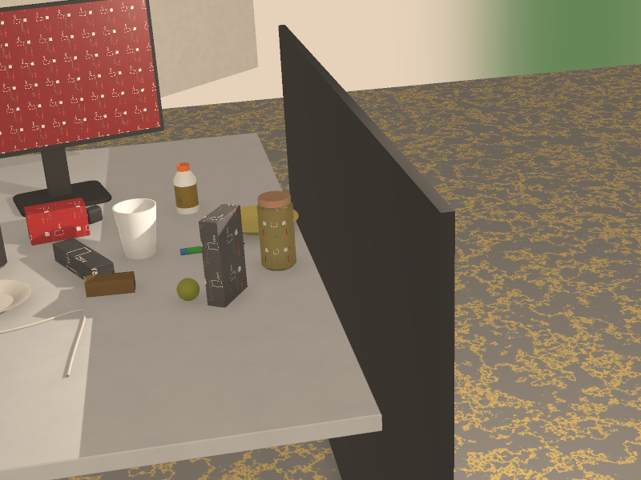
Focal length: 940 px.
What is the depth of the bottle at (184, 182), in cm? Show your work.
Real size ~ 12.1 cm
Endpoints: (182, 162), (188, 213)
Size in the image = sqrt((188 - 182)**2 + (213 - 162)**2) = 51 px
Depth = focal length * real size / size in the image = 940 * 12.1 / 51 = 223.0 cm
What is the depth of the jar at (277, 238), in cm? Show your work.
Real size ~ 15.9 cm
Endpoints: (273, 191), (280, 270)
Size in the image = sqrt((280 - 273)**2 + (270 - 191)**2) = 79 px
Depth = focal length * real size / size in the image = 940 * 15.9 / 79 = 189.2 cm
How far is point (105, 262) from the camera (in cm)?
185.4
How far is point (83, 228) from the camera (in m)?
2.094
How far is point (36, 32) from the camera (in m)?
2.177
